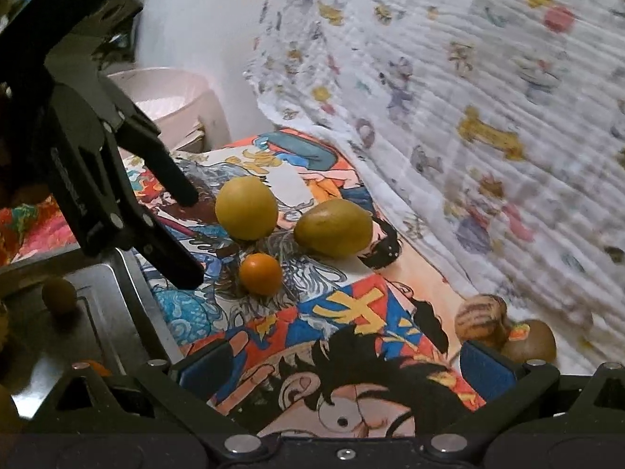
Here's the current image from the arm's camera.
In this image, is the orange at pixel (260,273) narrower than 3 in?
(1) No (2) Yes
(2) Yes
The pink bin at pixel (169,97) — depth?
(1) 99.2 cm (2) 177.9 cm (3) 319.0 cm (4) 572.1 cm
(1) 99.2 cm
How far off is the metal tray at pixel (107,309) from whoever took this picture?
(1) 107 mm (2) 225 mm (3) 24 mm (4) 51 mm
(2) 225 mm
